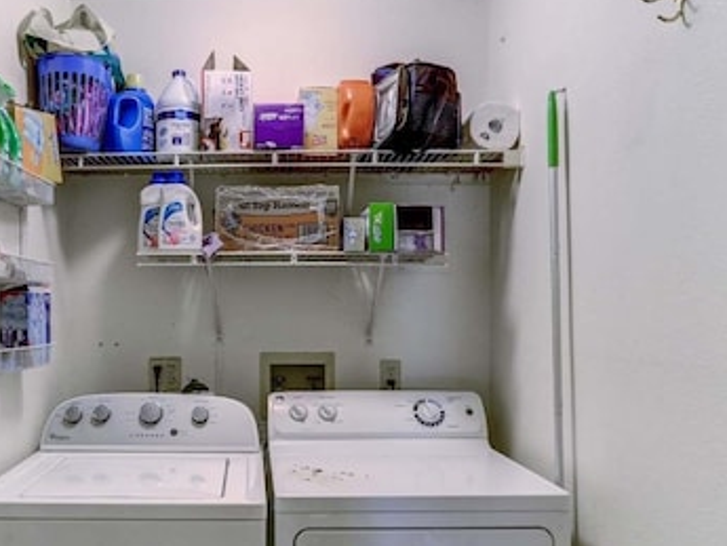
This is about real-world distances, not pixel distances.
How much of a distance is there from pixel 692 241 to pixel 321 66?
1452mm

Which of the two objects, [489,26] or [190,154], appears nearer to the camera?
[190,154]

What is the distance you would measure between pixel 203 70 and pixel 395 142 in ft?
2.45

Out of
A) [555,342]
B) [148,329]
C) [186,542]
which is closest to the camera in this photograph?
[186,542]

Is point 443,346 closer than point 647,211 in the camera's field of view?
No

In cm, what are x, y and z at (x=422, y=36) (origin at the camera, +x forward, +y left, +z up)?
(228, -19, 87)

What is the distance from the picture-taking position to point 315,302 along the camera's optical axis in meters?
2.11

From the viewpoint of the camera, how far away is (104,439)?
1663 mm

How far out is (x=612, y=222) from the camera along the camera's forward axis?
1.46 meters

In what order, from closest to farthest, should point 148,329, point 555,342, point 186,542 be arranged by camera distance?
point 186,542 → point 555,342 → point 148,329

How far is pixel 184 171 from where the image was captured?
6.41ft

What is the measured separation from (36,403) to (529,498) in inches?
57.9

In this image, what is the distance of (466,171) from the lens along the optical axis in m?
2.18

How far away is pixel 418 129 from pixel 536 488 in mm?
1105

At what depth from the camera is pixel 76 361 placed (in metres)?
1.90

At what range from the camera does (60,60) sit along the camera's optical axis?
168 centimetres

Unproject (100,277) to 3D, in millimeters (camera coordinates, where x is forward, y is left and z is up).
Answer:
(1977, 995, -14)

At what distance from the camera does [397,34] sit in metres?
2.26

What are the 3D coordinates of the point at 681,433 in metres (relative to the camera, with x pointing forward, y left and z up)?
(1.19, -0.59, -0.32)

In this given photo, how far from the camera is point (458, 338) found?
7.21 ft

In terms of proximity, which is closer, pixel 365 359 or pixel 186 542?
pixel 186 542

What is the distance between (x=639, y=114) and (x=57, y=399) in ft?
6.07

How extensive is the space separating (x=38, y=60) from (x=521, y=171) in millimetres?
1592
